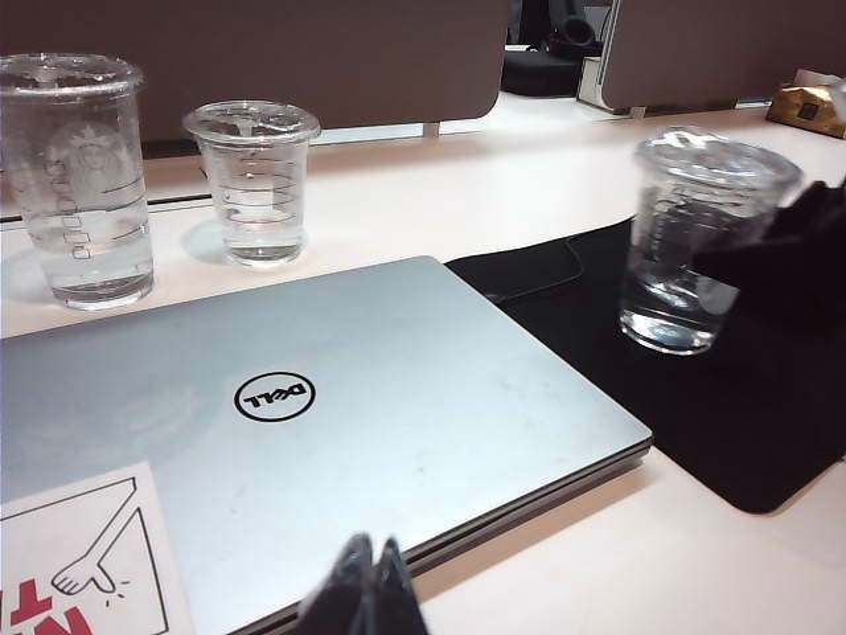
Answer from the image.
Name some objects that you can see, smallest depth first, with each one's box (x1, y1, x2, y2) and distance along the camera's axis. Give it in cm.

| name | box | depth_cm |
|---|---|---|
| silver laptop | [1, 258, 652, 635] | 29.1 |
| black desk mat | [448, 221, 846, 513] | 35.4 |
| brown tissue pack | [767, 70, 846, 139] | 101.0 |
| black headphones | [547, 0, 597, 58] | 113.1 |

